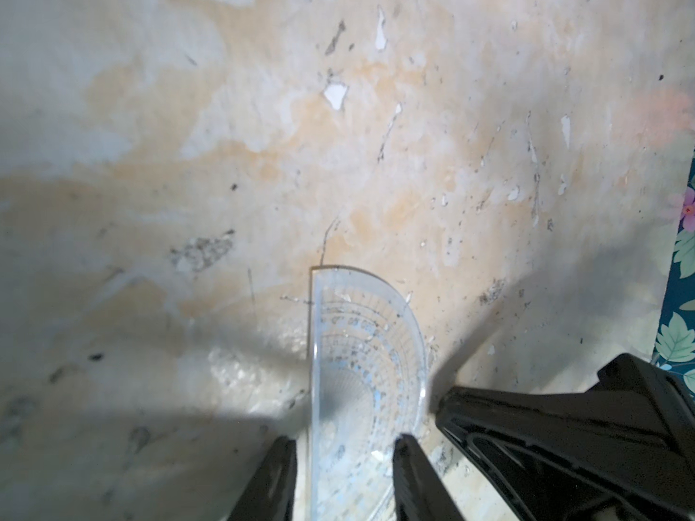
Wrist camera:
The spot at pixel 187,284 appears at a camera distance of 7.5 centimeters.
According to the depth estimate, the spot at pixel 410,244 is 12.0 centimeters from the camera.
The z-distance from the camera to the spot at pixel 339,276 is 10.1 centimeters.
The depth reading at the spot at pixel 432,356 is 13.9 centimeters.
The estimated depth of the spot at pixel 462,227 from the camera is 13.9 centimeters.
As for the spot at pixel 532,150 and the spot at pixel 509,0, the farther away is the spot at pixel 532,150.
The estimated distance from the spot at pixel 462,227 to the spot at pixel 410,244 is 3.3 centimeters.
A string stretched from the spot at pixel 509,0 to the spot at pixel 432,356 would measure 14.5 centimeters.
